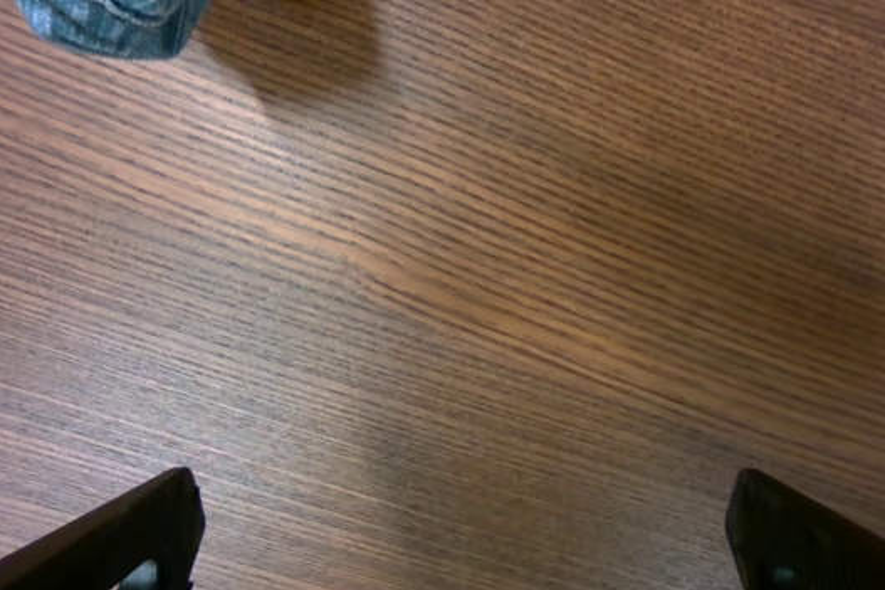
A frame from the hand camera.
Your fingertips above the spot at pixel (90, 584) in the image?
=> Yes.
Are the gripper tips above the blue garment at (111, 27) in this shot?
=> No.
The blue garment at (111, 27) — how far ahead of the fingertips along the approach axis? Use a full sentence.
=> Along the tool axis, the blue garment at (111, 27) sits beyond the tool tip by 21 mm.
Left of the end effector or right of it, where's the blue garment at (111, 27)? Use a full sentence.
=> Aligning the TCP with the blue garment at (111, 27) requires a shift to the left.
